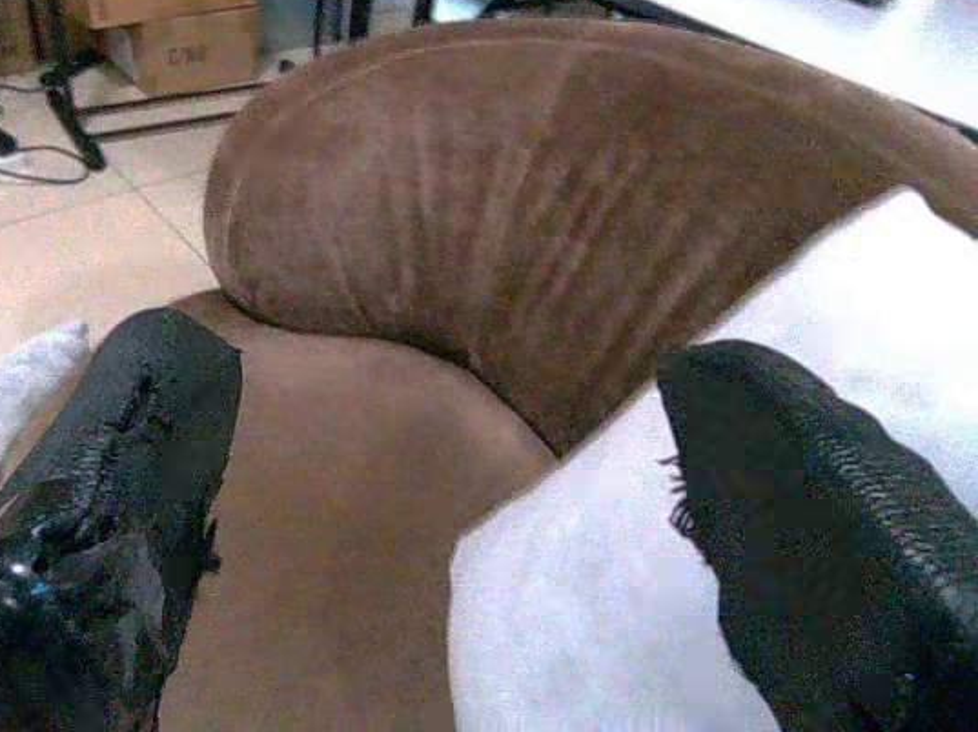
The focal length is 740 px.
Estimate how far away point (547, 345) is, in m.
0.684
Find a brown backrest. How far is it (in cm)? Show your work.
Pixel: (530, 203)
Endpoints: (513, 407), (661, 27)
Size in pixels = √((661 - 513)² + (407 - 27)²) = 408 px
Real size ≈ 38.5 cm
Depth = focal length · real size / size in pixels = 740 · 38.5 / 408 = 69.8 cm
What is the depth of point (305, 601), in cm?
53.1
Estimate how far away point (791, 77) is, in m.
0.600
